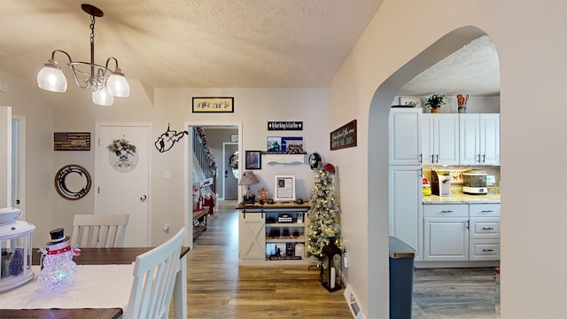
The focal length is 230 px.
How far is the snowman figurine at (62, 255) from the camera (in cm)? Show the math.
Opposite edges: (60, 228), (58, 290)
Physical size ≈ 34.2 cm
Size in the image = √((60 - 58)² + (290 - 228)²) = 62 px
Distance from the camera = focal length × physical size / size in the image = 230 × 34.2 / 62 = 126.9 cm
